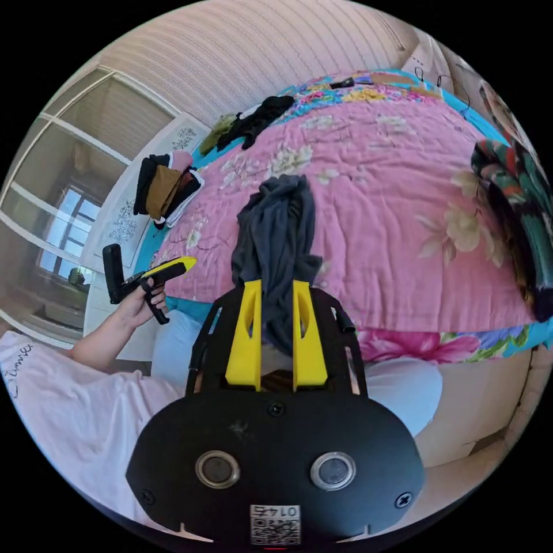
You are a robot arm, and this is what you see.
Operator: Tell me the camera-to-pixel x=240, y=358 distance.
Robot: roughly 6.6 cm
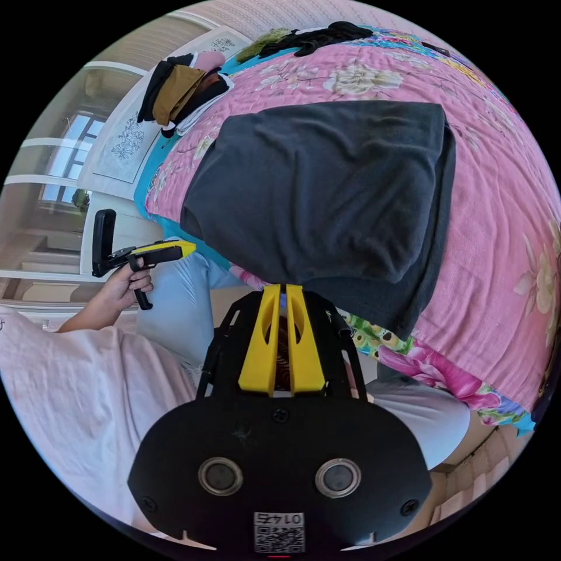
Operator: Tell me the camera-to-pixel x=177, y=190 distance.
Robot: roughly 34.6 cm
